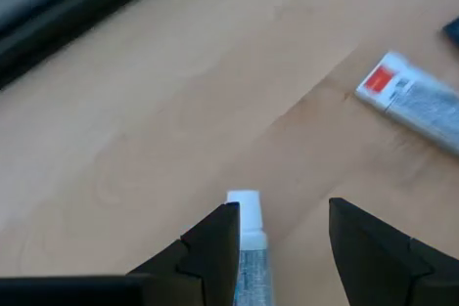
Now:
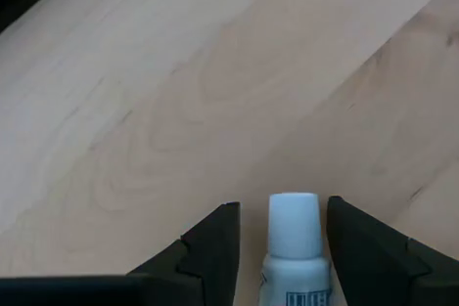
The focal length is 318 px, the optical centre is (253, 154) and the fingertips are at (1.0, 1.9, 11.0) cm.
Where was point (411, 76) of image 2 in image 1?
[321, 117]
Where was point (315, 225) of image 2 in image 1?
[258, 209]
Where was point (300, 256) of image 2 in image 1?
[248, 228]
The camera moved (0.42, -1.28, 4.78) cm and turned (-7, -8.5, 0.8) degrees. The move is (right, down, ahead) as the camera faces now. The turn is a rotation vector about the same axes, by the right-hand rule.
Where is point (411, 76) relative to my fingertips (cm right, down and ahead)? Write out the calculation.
Match in image 1: (321, 117)
Lens distortion: small
With the camera's turn undone = (321, 117) rotated by (7, 8.5, -0.8) degrees = (374, 73)
Shift in x = 374 - 411 = -37 px
Pixels from centre = 374 - 253 = 121 px
Depth = (focal length * move right - pixels from centre * move ahead) / shift = (318 * 0.42 - 121 * 4.78) / (-37) = (133.56 - 578.38) / (-37) = -444.82 / (-37) = 12.0 cm
Right of the camera = (x - centre x) * depth / focal length = (411 - 253) * 12.0 / 318 = 6.0 cm
Down from the camera = (y - centre y) * depth / focal length = (76 - 154) * 12.0 / 318 = -2.9 cm
From the fingertips = (right, down, depth) - fingertips = (6.0, -2.9, 12.0) - (1.0, 1.9, 11.0) = (5.0, -4.8, 1.0) cm
Between the fingers? no
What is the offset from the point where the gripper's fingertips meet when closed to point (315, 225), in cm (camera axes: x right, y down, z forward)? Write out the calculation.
Match in image 1: (258, 209)
Lens distortion: small
With the camera's turn undone = (258, 209) rotated by (7, 8.5, -0.8) degrees = (306, 170)
Shift in y = 170 - 225 = -55 px
Pixels from centre = 170 - 154 = 16 px
Depth = (focal length * move down - pixels from centre * move ahead) / shift = (318 * (-1.28) - 16 * 4.78) / (-55) = (-407.04 - 76.48) / (-55) = -483.52 / (-55) = 8.8 cm
Right of the camera = (x - centre x) * depth / focal length = (315 - 253) * 8.8 / 318 = 1.7 cm
Down from the camera = (y - centre y) * depth / focal length = (225 - 154) * 8.8 / 318 = 2.0 cm
From the fingertips = (right, down, depth) - fingertips = (1.7, 2.0, 8.8) - (1.0, 1.9, 11.0) = (0.7, 0.1, -2.2) cm
Between the fingers? yes
